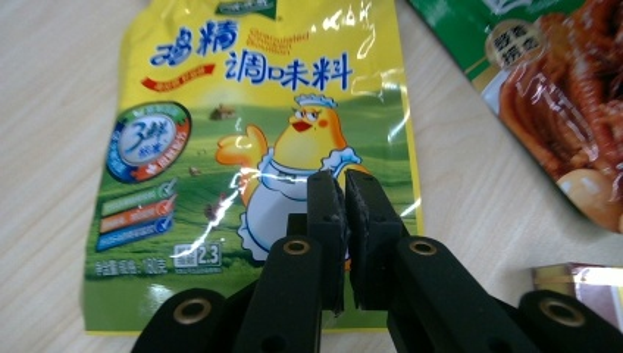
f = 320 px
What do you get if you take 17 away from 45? 28
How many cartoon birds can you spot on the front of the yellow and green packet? Just one large one
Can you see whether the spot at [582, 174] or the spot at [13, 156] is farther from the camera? The spot at [13, 156]
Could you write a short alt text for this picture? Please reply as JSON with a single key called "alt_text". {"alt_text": "A black gripper over a yellow and green seasoning packet with a cartoon chicken on it, lying on a pale wood-look surface."}
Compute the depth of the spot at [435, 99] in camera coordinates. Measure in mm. 153 mm
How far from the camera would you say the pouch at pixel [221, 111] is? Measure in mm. 137 mm
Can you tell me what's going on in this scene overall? A black two-fingered gripper reaches in from the bottom over a yellow and green seasoning packet printed with Chinese text and a cartoon chicken. Another shiny packet with a picture of food is at the upper right, and part of a small box-like item shows at the lower right. Everything rests on a light, wood-look surface.
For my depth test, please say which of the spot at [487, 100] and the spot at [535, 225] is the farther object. The spot at [487, 100]
